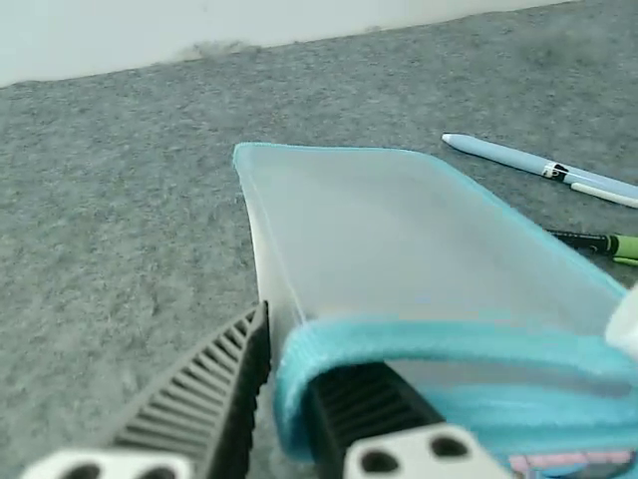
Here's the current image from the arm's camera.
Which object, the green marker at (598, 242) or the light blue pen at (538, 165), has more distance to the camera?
light blue pen
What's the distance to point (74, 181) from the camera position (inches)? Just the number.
10.5
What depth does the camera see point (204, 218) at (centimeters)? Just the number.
24.7
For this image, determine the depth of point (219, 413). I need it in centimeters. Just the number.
8.6
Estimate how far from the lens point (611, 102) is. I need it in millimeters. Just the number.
292
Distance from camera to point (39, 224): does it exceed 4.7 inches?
yes
